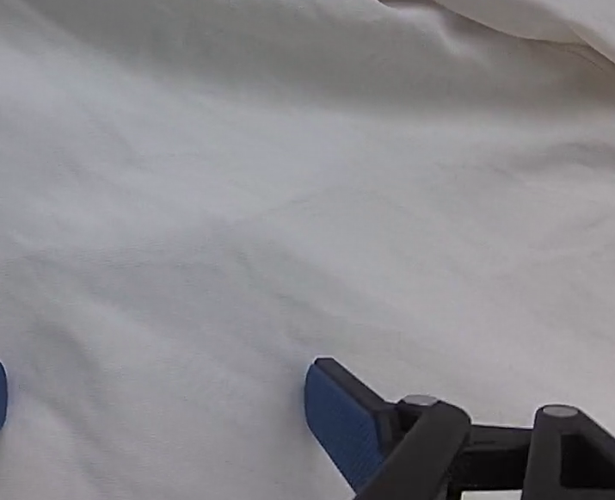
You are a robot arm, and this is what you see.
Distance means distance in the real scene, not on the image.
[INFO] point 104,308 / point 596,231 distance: 19.0 centimetres
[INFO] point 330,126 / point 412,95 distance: 3.9 centimetres
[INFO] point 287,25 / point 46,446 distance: 15.5 centimetres
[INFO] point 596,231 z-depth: 24.2 centimetres
